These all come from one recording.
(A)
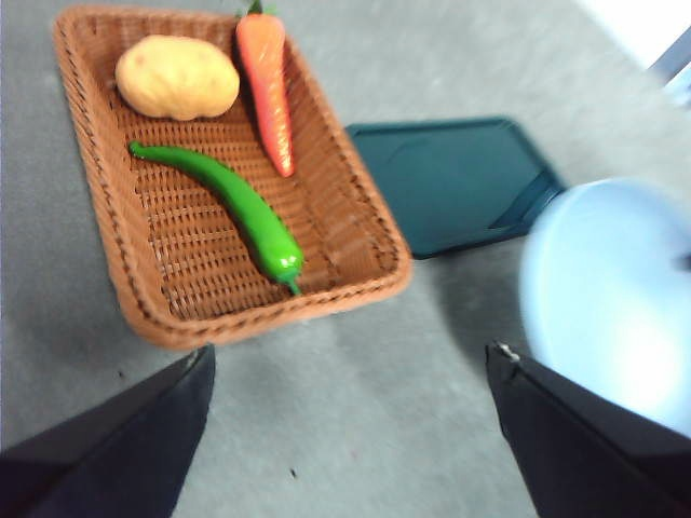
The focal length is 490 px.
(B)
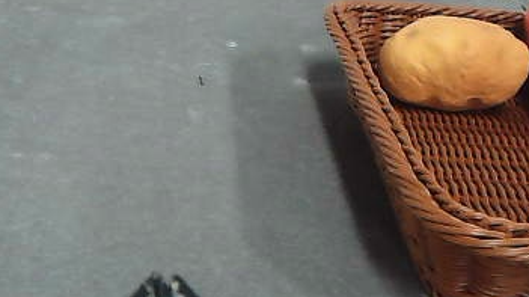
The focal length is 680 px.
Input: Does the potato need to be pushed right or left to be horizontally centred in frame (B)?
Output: Left
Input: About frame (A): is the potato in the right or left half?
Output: Left
